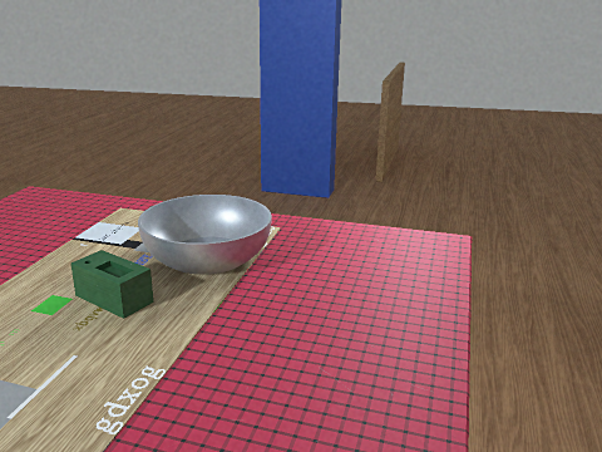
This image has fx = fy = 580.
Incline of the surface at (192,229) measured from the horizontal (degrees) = 45
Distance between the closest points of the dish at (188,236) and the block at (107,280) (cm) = 3.6
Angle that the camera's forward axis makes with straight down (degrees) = 67
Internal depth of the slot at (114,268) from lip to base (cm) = 0.6
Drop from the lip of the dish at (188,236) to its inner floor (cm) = 4.5
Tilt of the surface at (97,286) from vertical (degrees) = 0
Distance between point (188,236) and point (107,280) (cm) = 17.8
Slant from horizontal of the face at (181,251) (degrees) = 83
